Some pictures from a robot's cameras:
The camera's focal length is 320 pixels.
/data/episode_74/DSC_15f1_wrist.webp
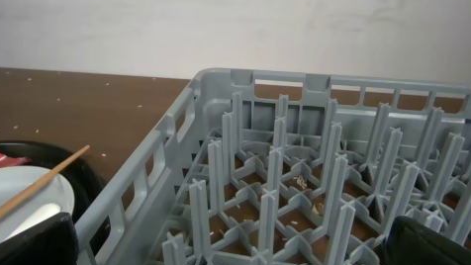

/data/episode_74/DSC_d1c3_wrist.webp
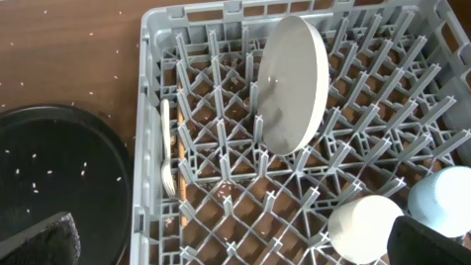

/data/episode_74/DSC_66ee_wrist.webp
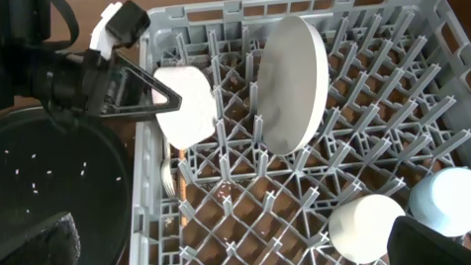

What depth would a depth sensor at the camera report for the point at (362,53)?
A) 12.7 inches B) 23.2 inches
B)
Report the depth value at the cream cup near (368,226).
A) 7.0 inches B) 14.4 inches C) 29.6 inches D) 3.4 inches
B)
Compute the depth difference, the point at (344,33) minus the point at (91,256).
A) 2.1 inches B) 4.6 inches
B)
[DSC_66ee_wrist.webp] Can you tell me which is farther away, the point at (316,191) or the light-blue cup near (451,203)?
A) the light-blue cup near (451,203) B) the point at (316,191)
B)
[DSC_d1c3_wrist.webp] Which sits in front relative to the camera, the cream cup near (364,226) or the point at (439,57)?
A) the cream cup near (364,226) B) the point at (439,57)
A)
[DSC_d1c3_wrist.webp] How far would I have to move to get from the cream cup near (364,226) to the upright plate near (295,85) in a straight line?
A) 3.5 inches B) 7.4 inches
B)
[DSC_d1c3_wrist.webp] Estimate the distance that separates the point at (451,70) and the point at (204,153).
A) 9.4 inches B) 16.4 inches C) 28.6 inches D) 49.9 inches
B)
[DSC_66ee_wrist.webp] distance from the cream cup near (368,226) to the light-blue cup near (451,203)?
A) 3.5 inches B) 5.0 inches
A)
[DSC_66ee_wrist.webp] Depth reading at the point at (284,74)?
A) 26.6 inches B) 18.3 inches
B)
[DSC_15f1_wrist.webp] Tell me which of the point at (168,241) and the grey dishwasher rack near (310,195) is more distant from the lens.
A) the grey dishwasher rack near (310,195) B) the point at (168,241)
A)
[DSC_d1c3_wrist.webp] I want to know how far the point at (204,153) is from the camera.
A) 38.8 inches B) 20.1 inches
B)
